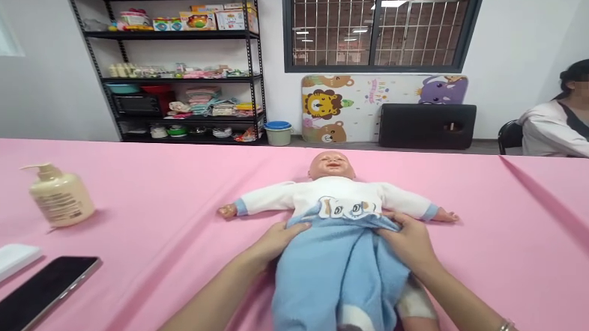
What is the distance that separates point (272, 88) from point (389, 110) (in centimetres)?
122.8

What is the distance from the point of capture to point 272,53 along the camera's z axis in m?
1.947

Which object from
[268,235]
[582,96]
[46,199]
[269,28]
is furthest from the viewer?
[269,28]

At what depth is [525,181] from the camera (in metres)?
0.665

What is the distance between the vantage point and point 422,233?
37.8 centimetres

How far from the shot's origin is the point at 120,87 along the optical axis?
228.7 cm

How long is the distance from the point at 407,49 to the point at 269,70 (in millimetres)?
1518

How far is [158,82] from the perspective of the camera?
2.183 meters

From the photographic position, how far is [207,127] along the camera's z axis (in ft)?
8.225

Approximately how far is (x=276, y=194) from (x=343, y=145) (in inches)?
81.28

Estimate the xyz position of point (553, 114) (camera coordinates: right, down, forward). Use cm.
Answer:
(115.5, -29.5, 98.8)

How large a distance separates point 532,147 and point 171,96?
2.852 meters

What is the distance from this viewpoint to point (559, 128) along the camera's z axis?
3.102ft

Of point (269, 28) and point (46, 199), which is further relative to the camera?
point (269, 28)

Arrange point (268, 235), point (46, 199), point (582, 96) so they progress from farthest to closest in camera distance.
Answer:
point (582, 96) > point (46, 199) > point (268, 235)

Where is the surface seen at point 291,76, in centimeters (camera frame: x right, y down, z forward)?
(-3.1, -111.1, 209.6)

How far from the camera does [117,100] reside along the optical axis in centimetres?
237.3

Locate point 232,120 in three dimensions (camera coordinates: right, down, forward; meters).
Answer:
(-0.620, -0.592, 2.344)

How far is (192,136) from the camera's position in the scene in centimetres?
254.6

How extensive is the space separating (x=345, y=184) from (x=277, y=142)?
6.364ft

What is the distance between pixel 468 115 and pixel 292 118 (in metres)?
1.818

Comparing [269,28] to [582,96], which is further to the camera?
[269,28]
